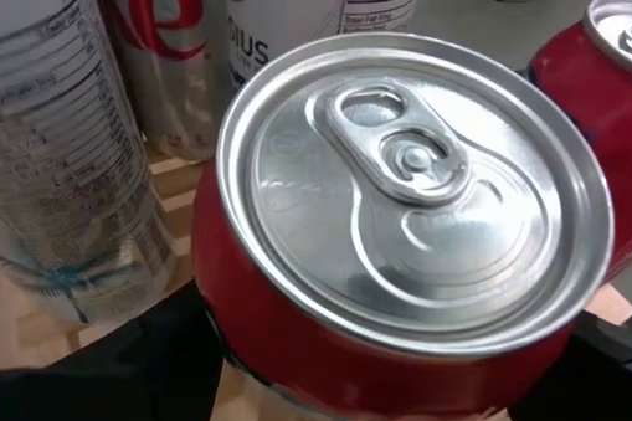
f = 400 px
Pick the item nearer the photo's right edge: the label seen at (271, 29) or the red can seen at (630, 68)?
The red can

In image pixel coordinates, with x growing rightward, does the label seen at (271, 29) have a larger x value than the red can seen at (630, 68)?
No

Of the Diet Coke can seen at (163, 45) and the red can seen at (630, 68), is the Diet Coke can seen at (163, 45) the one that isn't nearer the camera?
Yes

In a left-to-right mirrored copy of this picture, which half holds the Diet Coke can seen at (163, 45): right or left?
Right

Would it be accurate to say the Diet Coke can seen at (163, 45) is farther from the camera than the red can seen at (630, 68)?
Yes

